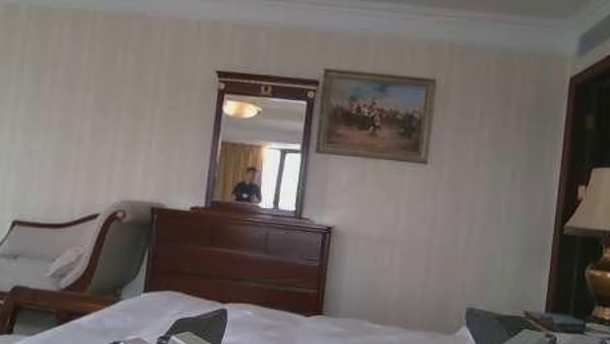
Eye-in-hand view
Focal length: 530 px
distance from the dark dresser at 217,255 to the framed painting at 374,115 is roughly 1.45 m
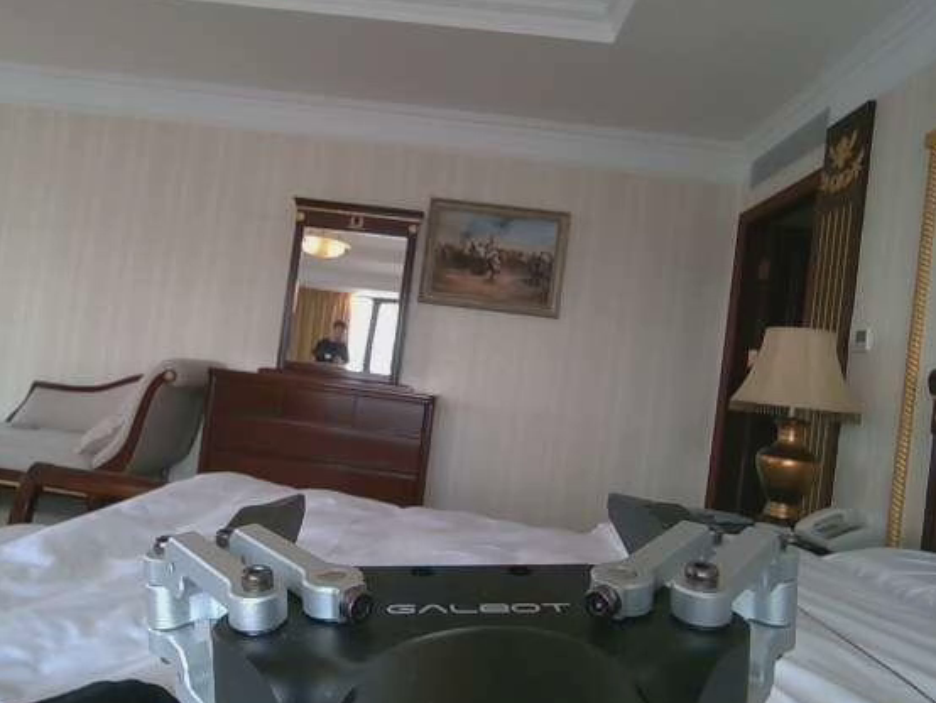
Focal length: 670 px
distance from the dark dresser at 296,430 to the framed painting at 495,257 is roughly 1.44 m
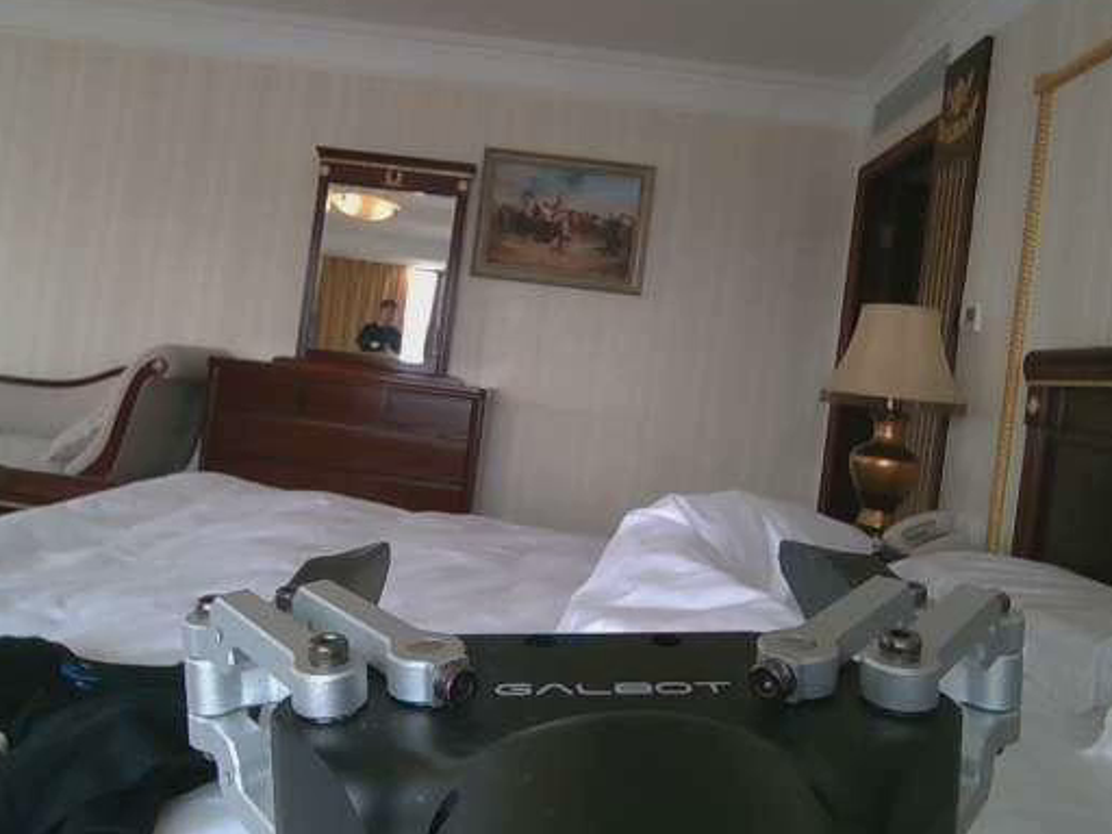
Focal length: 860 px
distance from the T-shirt at 81,733 to the framed painting at 563,220 is roughly 3.44 m
